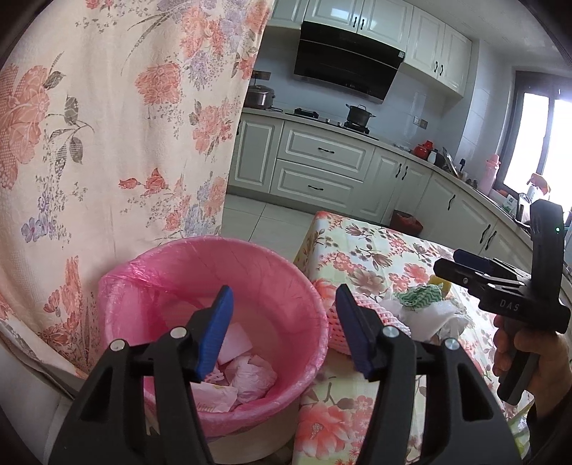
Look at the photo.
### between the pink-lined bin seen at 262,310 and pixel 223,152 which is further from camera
pixel 223,152

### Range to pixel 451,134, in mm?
1537 mm

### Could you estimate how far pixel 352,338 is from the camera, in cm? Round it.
9 cm

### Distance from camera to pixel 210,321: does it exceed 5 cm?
yes

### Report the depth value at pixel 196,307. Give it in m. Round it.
0.34 m

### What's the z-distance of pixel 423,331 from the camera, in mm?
269 mm

